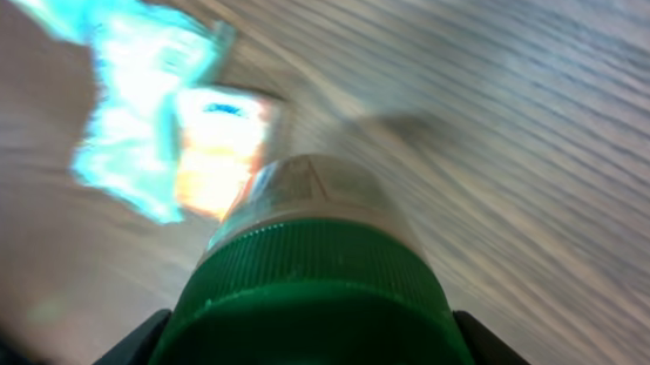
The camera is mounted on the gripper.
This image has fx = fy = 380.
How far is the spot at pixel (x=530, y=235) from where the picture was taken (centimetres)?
20.9
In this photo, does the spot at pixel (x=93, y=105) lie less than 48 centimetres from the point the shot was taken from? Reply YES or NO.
YES
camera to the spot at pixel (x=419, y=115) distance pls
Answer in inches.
8.2
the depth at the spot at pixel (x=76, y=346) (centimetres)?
33.9
